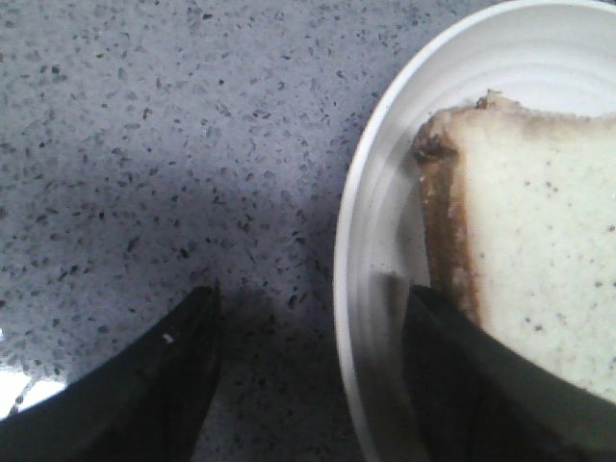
Distance of the spot at (496, 44) from the lens?
153 mm.
Is the spot at (89, 154) less than 290 mm away from where the picture was taken?
Yes.
The spot at (469, 374) — depth?
82 mm.
How far is the spot at (469, 374) to the spot at (100, 113)?
111 mm.
In this picture, how far from the camera is the spot at (100, 113)?
129 mm.
